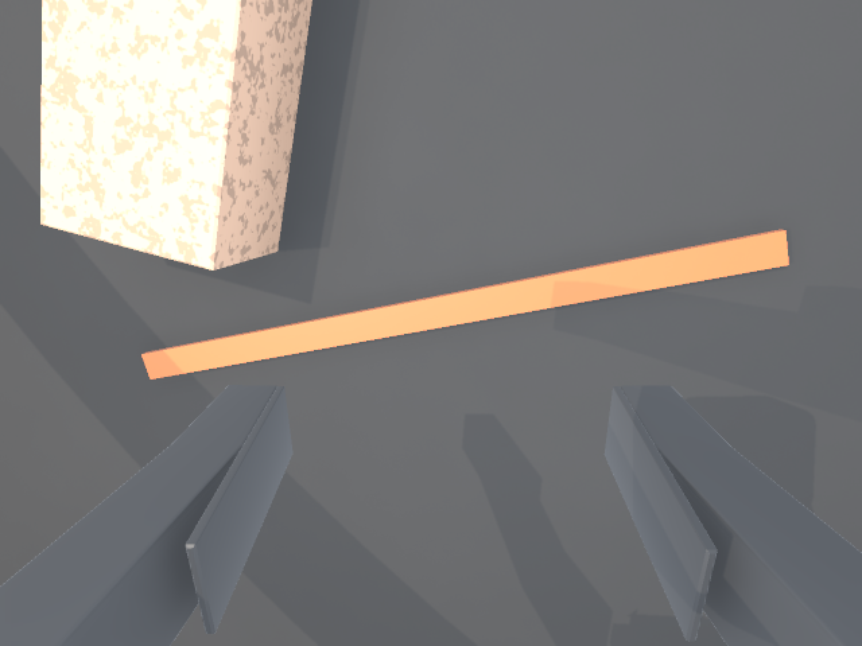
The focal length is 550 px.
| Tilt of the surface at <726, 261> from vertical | 90 deg |
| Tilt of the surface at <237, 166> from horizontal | 90 deg |
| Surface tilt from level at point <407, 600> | 0 deg |
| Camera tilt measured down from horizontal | 72 deg |
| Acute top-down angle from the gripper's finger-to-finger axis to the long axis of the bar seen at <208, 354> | 13 deg |
